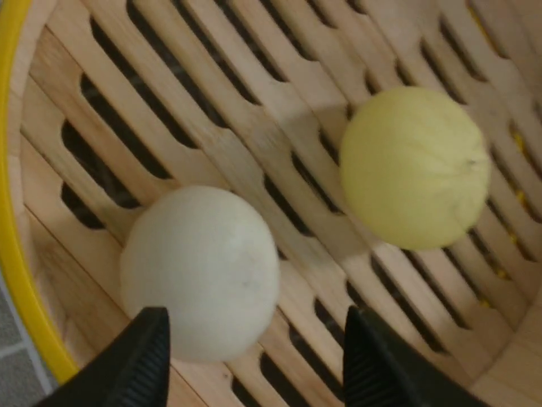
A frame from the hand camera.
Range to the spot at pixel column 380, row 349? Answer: Approximately 9.5cm
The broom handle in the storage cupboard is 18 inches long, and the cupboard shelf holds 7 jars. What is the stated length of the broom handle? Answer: 18 inches
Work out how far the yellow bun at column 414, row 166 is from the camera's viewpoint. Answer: Approximately 16.0cm
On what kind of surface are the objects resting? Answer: They are resting on a slatted, light-coloured wooden surface.
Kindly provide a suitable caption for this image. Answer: A gripper approaches two bun-like objects on wooden slats.
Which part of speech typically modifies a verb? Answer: An adverb
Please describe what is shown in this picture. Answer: Two rounded, bun-like objects, one whitish and one pale yellow, rest on a slatted wooden surface with a yellow rim, with two dark gripper fingers visible at the lower edge.
